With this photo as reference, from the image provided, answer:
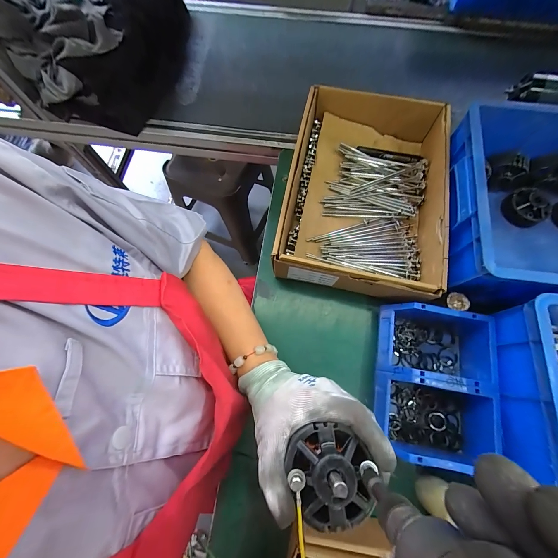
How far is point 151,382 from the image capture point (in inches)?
7.91

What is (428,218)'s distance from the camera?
1.582 ft

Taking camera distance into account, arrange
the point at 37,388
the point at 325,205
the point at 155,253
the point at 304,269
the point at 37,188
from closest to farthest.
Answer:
the point at 37,388 < the point at 37,188 < the point at 155,253 < the point at 304,269 < the point at 325,205

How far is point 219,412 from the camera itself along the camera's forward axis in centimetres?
22.3

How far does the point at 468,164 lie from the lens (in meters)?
0.408

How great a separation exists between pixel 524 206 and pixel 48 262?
27.35 inches

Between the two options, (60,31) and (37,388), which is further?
(60,31)

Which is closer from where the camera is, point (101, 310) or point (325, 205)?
point (101, 310)

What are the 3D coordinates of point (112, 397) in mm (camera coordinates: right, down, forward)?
(-114, 81, 181)

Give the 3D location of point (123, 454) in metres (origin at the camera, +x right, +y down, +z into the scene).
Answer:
(-0.106, 0.120, 0.180)

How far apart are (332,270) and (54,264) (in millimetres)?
322

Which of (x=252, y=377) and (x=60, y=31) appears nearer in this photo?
(x=252, y=377)

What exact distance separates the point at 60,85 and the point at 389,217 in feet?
2.286

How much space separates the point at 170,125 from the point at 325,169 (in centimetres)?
38.0

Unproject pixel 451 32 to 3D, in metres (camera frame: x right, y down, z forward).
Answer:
(0.492, -0.702, 0.752)

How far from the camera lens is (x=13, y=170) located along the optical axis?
0.163 metres

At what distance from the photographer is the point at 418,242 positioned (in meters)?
0.487

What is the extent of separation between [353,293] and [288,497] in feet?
1.130

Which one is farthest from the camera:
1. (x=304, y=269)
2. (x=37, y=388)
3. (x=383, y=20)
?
(x=383, y=20)

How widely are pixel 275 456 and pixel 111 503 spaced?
0.113 metres

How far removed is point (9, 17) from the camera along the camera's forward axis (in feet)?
1.593

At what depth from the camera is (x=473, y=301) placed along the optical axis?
49.8 centimetres

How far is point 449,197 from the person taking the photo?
0.433m
